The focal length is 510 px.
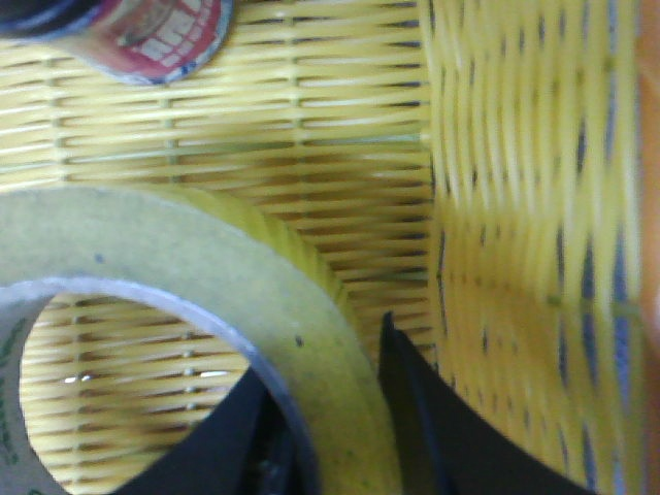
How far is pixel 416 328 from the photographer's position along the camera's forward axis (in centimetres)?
15.2

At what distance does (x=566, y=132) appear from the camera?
9.8 cm

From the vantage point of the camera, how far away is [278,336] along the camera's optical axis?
3.14 inches

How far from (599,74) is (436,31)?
0.06 metres

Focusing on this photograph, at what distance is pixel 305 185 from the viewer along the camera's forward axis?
0.492 feet

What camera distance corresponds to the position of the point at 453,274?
0.459 ft

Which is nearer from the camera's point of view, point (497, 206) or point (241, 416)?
point (241, 416)

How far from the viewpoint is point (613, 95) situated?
0.09 meters

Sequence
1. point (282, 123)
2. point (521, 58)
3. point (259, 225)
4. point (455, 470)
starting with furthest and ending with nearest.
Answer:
point (282, 123), point (521, 58), point (259, 225), point (455, 470)

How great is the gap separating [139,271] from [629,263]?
0.08m

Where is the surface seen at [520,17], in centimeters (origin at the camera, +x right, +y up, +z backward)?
(4.1, 4.6, -10.7)

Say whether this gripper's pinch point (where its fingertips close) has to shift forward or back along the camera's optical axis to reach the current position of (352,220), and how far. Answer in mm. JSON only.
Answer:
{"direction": "forward", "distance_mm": 34}

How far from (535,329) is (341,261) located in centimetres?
5.9

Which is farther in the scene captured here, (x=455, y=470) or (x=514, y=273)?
(x=514, y=273)

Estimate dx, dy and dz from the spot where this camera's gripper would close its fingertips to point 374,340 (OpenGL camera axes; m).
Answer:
(0.011, 0.000, -0.035)

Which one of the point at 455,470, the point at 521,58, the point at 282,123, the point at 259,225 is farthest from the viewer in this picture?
the point at 282,123

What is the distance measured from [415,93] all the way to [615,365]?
0.284ft

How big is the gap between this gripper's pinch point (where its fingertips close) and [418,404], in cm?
3.6

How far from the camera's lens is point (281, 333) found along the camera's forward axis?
0.262 ft

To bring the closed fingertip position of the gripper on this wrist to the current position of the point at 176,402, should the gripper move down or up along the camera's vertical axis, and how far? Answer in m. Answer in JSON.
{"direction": "down", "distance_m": 0.019}

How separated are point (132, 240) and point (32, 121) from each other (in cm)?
10.1

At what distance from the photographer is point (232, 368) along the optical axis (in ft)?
0.51

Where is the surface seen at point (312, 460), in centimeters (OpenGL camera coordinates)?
(-0.2, -3.6, -8.3)

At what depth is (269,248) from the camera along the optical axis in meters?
0.08

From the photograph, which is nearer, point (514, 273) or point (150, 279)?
point (150, 279)

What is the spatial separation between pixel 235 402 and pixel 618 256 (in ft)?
0.23

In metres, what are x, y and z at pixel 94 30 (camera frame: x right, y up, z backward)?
(-0.044, 0.038, -0.096)
